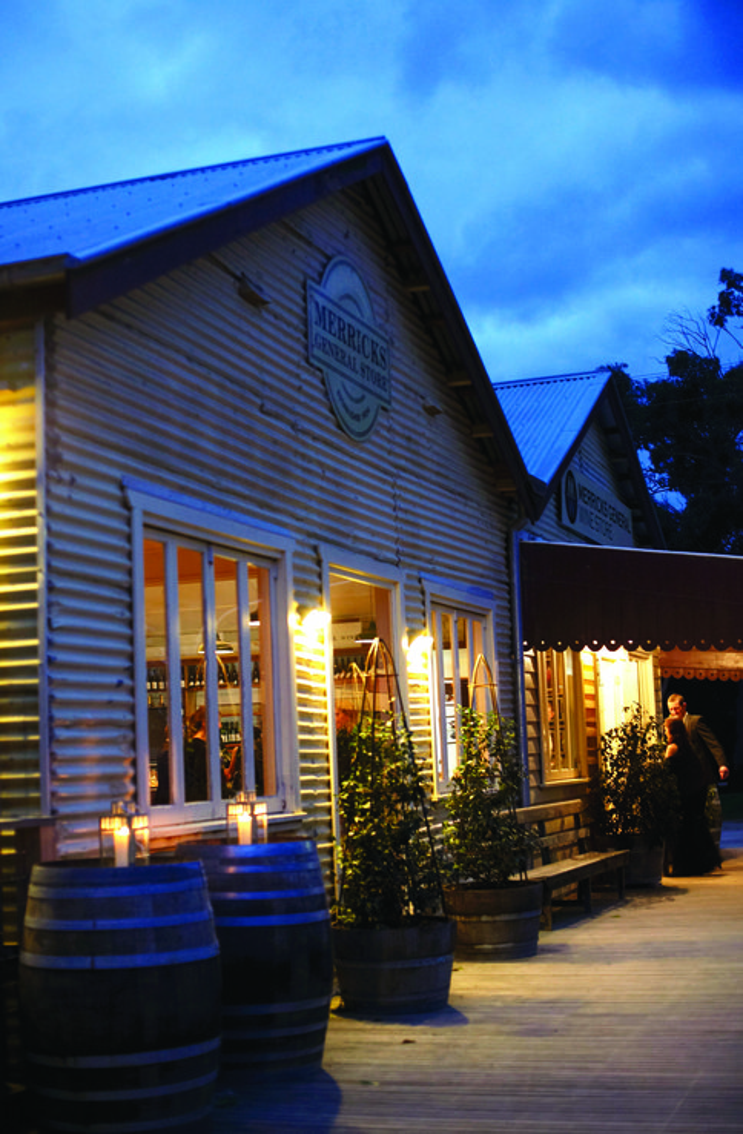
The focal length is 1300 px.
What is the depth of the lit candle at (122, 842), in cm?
524.0
